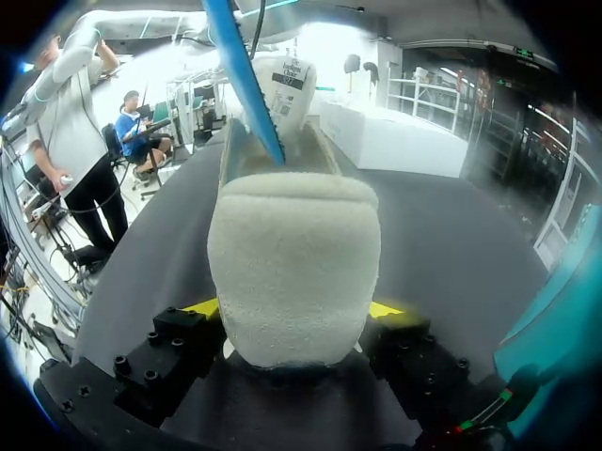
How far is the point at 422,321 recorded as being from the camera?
6.6 cm

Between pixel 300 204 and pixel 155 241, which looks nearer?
pixel 300 204

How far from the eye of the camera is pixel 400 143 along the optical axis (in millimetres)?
307

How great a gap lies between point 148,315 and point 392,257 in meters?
0.232

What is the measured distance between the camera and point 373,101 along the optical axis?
376.8 centimetres

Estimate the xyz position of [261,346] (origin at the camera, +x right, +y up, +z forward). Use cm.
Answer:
(-1.5, -5.1, 7.4)

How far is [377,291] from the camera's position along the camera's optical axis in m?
0.149

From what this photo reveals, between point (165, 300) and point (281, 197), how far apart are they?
150 mm

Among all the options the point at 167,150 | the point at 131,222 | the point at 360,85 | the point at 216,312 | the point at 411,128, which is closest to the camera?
the point at 216,312

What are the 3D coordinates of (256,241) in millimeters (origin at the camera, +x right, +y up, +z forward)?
(-12, -4, 63)

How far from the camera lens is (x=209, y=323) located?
0.078 m

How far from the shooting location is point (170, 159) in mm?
1715

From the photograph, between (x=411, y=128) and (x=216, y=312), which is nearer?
(x=216, y=312)

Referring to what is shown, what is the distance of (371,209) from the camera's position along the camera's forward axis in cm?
6.6

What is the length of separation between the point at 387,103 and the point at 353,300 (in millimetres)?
5309

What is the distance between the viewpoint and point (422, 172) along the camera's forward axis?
34.8 centimetres

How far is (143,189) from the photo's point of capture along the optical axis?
1.949 meters

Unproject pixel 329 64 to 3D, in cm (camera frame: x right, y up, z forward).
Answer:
(75.3, 355.8, 317.3)

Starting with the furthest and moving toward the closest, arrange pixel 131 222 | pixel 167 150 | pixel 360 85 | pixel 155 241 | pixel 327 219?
1. pixel 360 85
2. pixel 167 150
3. pixel 131 222
4. pixel 155 241
5. pixel 327 219

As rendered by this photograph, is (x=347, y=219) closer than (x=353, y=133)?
Yes

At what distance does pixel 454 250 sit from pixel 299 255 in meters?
0.222

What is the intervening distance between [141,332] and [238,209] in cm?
15.0
